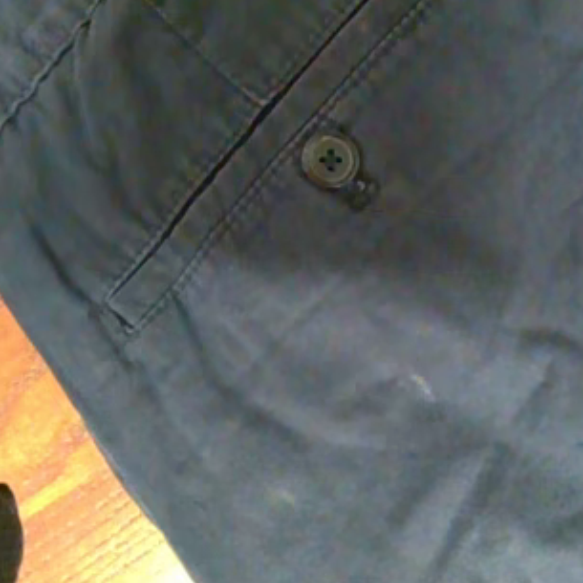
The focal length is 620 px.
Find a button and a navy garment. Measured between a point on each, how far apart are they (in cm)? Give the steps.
Button: at (331, 151), depth ≈ 16.5 cm
Navy garment: at (387, 375), depth ≈ 16.7 cm
Offset across the image ≈ 6.1 cm
Depth offset = 16.7 − 16.5 = 0.2 cm
Straight-line distance = √(offset across the image² + depth offset²) = √(6.1² + 0.2²) = 6.1 cm
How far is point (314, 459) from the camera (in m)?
0.169
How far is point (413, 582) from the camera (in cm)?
16.7
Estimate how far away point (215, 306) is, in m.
0.171
